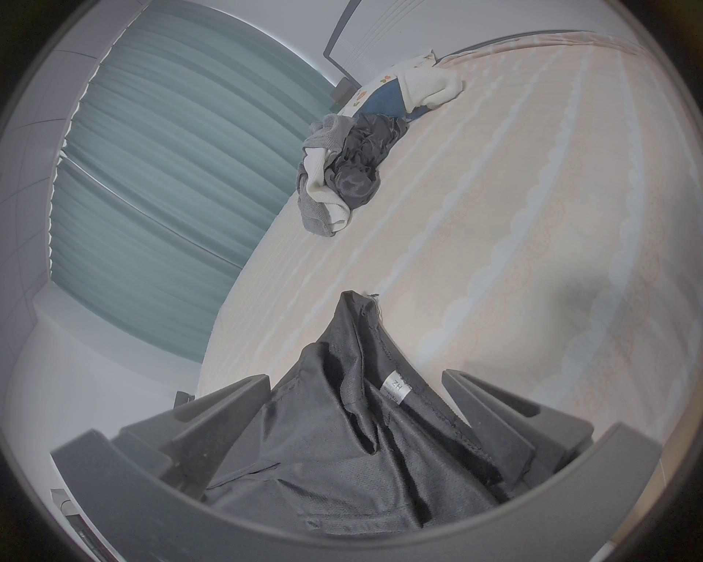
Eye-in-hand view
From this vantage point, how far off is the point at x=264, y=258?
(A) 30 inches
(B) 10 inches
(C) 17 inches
A
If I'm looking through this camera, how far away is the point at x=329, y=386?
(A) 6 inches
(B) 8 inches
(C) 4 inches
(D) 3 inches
A
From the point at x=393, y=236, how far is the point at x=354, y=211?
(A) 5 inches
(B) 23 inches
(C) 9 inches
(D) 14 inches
A
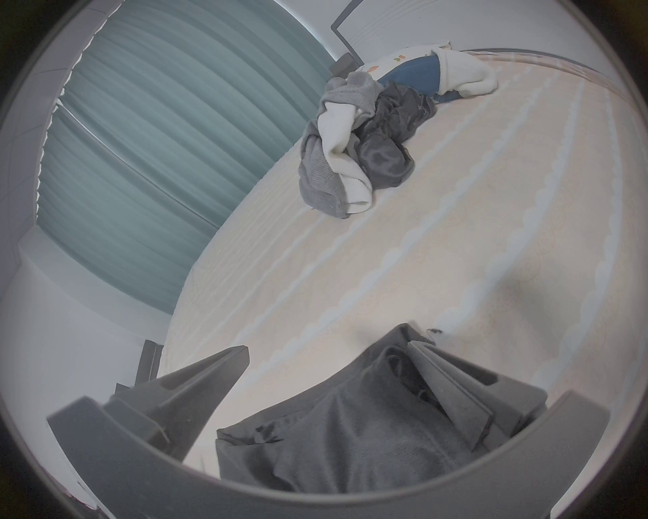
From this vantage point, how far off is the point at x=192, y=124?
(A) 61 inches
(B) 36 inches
B
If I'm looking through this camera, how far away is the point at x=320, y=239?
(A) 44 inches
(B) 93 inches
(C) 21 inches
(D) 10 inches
D
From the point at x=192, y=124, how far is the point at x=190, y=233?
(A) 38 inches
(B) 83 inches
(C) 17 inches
A
